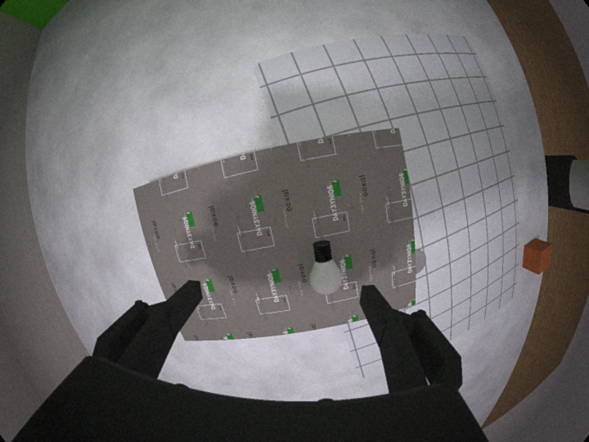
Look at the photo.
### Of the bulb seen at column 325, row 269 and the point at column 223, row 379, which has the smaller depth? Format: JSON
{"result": "bulb seen at column 325, row 269"}

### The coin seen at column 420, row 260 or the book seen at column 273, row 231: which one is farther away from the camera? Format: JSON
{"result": "coin"}

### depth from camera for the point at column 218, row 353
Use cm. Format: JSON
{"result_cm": 21.1}

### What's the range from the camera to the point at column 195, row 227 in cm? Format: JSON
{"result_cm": 15.8}

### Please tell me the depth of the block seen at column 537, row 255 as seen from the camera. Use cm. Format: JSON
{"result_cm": 16.4}

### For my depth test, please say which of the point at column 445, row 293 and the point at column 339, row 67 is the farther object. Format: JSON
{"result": "point at column 445, row 293"}

